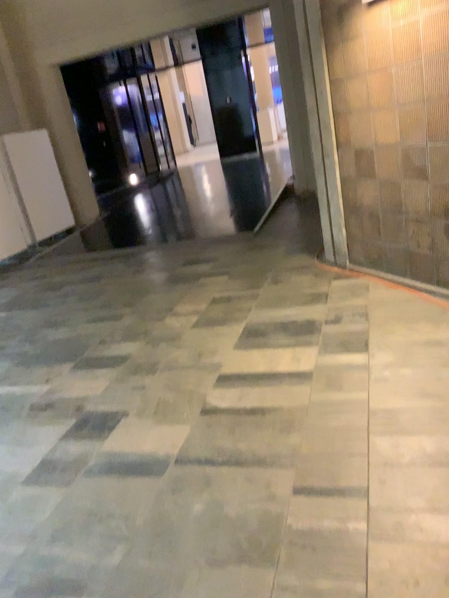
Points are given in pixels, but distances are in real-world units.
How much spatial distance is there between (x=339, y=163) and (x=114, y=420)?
271cm

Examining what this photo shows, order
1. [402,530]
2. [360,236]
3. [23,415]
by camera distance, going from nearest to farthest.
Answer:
[402,530] → [23,415] → [360,236]

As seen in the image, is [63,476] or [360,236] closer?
[63,476]

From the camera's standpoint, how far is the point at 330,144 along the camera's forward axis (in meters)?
4.10

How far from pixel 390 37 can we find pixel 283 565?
3147 millimetres

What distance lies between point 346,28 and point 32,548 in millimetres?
3756

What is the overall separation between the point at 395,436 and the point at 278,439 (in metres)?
0.53

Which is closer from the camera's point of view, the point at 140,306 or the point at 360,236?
the point at 360,236

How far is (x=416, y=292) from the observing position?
371 centimetres

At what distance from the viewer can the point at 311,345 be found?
10.6 feet

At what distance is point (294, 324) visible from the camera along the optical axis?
359 centimetres

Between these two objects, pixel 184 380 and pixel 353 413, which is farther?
pixel 184 380

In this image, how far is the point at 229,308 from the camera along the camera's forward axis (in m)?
4.15

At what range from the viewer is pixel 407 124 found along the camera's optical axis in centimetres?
331

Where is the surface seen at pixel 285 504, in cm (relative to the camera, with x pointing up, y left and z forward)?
(-85, -25, 200)

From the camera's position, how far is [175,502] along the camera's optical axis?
6.98 feet

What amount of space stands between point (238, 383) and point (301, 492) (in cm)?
101

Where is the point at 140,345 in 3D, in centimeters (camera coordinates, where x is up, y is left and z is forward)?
(-40, 63, 378)

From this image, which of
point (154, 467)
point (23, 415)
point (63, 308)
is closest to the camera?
point (154, 467)

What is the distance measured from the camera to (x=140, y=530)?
2.01m

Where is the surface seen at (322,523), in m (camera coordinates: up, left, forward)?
(-0.87, -0.37, 1.87)

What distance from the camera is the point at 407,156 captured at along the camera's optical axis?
11.1 feet

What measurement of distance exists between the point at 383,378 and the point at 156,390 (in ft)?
4.40
